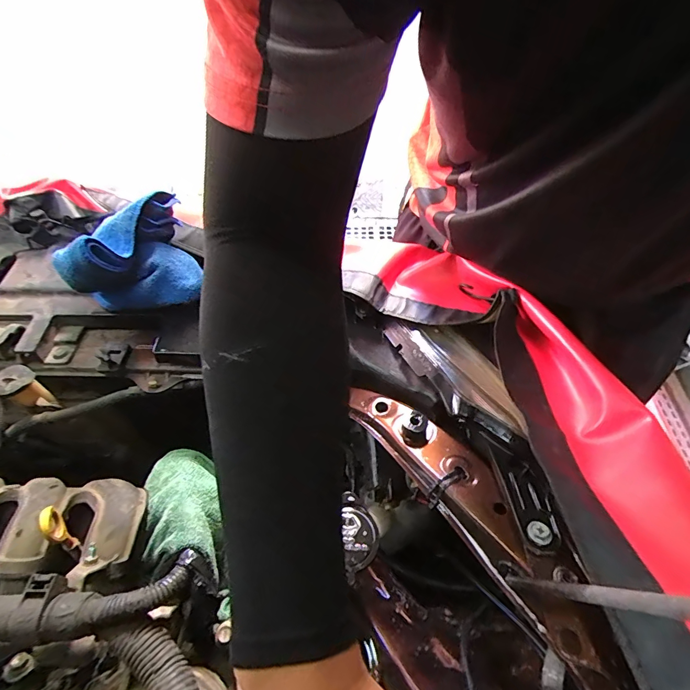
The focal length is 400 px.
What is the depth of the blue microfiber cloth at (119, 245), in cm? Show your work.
Endpoints: (54, 267), (177, 221)
True size ≈ 17.1 cm
Size in pixels = √((177 - 54)² + (267 - 221)²) = 131 px
Distance = focal length × true size / size in pixels = 400 × 17.1 / 131 = 52.2 cm
